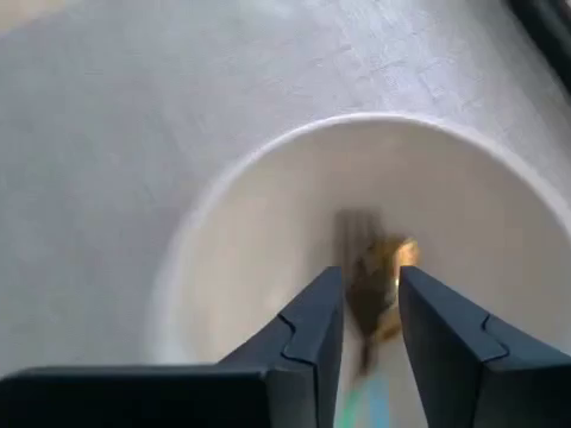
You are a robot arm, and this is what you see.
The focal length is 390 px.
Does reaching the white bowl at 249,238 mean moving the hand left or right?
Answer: left
